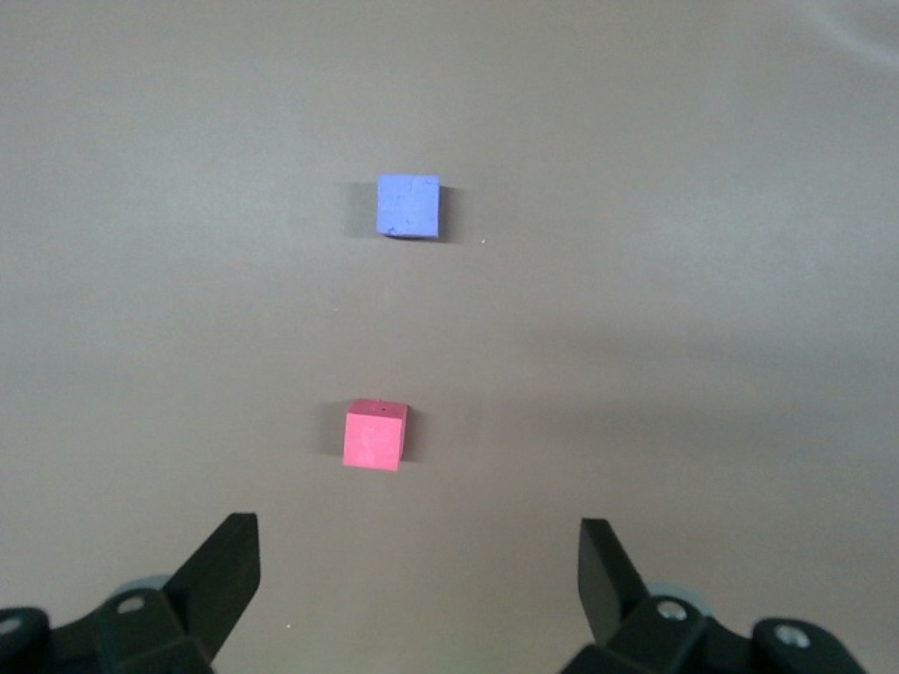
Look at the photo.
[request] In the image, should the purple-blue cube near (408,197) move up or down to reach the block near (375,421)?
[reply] down
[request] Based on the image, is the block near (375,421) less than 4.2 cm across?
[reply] no
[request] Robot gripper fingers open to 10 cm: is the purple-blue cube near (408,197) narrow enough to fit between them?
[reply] yes
